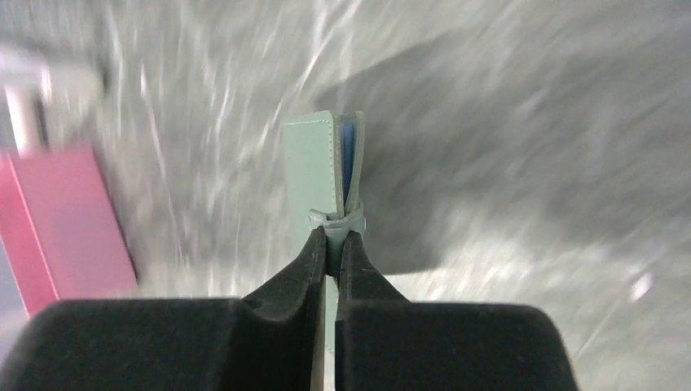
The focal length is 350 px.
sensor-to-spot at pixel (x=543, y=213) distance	15.2 cm
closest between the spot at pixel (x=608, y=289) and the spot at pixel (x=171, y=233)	the spot at pixel (x=608, y=289)
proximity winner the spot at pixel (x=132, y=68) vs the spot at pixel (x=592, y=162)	the spot at pixel (x=592, y=162)
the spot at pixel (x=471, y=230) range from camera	17.2 cm
